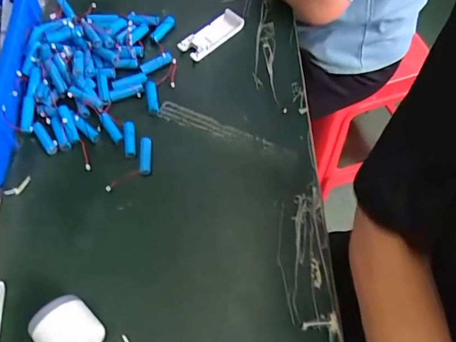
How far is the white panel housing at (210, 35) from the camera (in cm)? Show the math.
Endpoints: (182, 53), (237, 14)
Actual size: about 9.9 cm
Apparent size = sqrt((237 - 182)^2 + (53 - 14)^2) = 67 px
Focal length: about 400 px
Distance = focal length * actual size / apparent size = 400 * 9.9 / 67 = 59.1 cm
